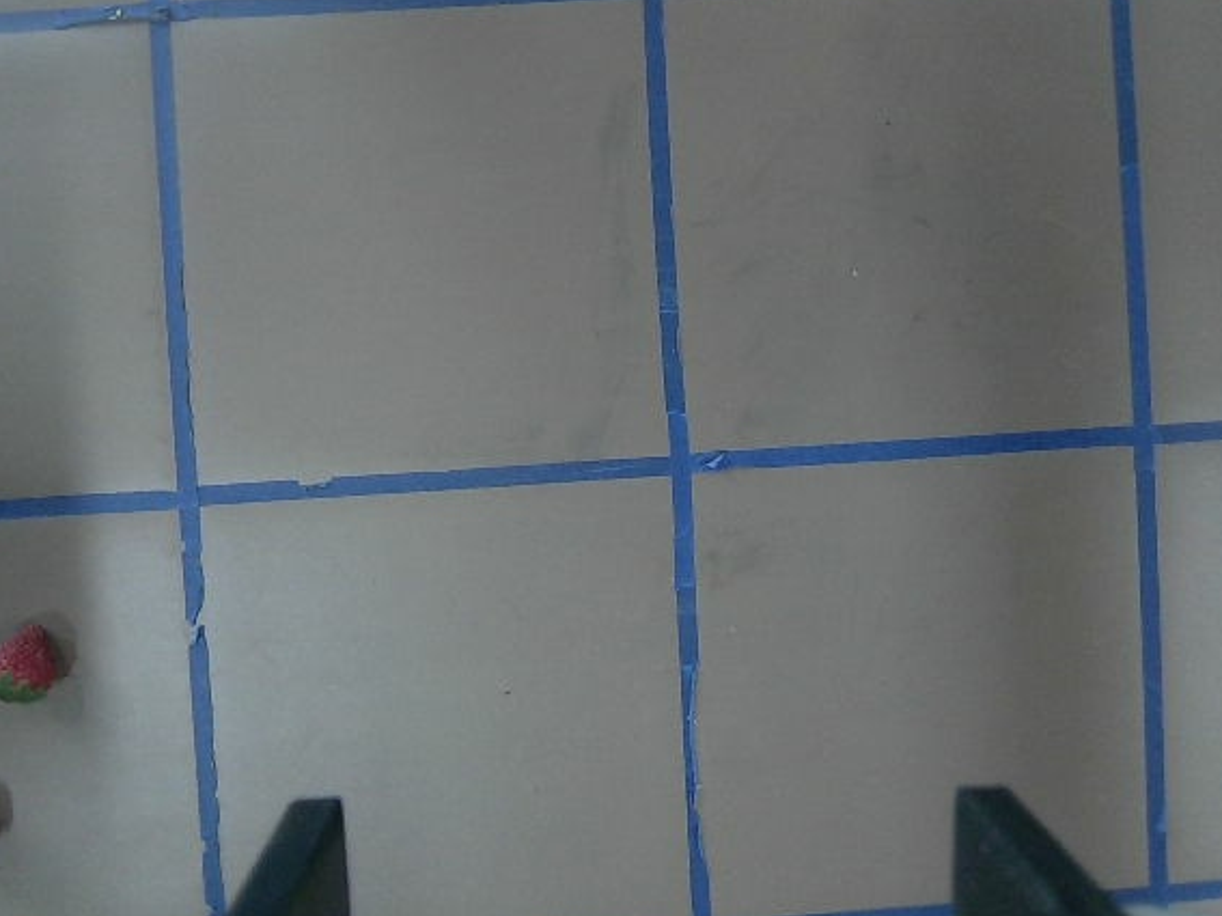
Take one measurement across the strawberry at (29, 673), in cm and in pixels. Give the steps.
Physical size ≈ 3.0 cm
Endpoints: (1, 645), (46, 691)
Apparent size = sqrt((46 - 1)^2 + (691 - 645)^2) = 64 px
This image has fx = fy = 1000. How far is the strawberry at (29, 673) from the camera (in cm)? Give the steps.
Distance = focal length * physical size / apparent size = 1000 * 3.0 / 64 = 46.9 cm
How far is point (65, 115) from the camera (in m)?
0.49
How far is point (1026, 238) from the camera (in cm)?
50.2
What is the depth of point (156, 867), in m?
0.50
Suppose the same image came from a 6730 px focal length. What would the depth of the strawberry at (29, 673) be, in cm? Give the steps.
Distance = focal length * physical size / apparent size = 6730 * 3.0 / 64 = 315.5 cm
